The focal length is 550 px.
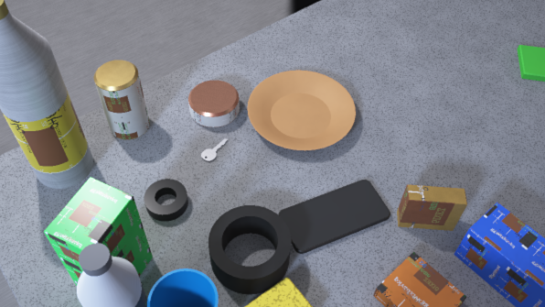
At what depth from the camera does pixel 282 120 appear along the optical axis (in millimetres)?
928

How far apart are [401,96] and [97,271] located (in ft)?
2.08

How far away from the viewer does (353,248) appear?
0.79m

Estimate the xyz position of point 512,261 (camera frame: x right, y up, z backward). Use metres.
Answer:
(0.305, -0.137, -0.696)

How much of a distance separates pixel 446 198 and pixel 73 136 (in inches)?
20.99

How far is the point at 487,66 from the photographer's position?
3.372 ft

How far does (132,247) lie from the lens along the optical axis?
2.284 ft

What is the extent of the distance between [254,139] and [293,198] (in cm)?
13.0

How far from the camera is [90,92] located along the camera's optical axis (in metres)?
2.11

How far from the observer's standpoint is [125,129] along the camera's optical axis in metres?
0.87

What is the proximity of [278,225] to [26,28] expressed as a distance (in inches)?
15.96

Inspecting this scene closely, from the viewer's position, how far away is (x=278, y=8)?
8.051ft

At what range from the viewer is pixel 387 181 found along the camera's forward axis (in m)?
0.86

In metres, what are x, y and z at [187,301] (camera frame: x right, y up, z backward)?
(-0.106, -0.184, -0.686)

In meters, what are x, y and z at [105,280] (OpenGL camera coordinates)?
(-0.169, -0.128, -0.553)

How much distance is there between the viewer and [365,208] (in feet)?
2.69
